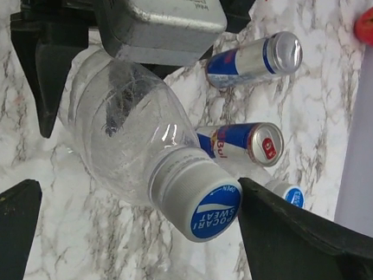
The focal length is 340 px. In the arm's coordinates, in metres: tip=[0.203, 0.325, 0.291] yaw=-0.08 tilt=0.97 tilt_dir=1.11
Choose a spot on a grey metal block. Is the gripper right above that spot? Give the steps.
Grey metal block: pixel (160, 2)
Spot straight below the gripper: (135, 186)
Gap right in the picture ≈ -0.010 m (as if seen from straight overhead; perspective puts the point's pixel right of the landing spot)
Gap up in the picture ≈ 0.065 m
Picture right, in the arm's axes = (cos(yaw), sin(yaw)) = (cos(-0.08), sin(-0.08)) = (0.997, -0.080)
Picture up, in the arm's axes = (-sin(yaw), cos(yaw)) = (0.080, 0.997)
Move = gap right × picture right + gap up × picture up = -0.010 × (0.997, -0.080) + 0.065 × (0.080, 0.997) = (-0.005, 0.066) m
Target = tip + move = (0.203, 0.325) + (-0.005, 0.066) = (0.198, 0.391) m
Length of the move = √((-0.005)² + 0.066²) = 0.066 m
Lined up (within 0.02 m)? 0.066 ≥ 0.02, so no
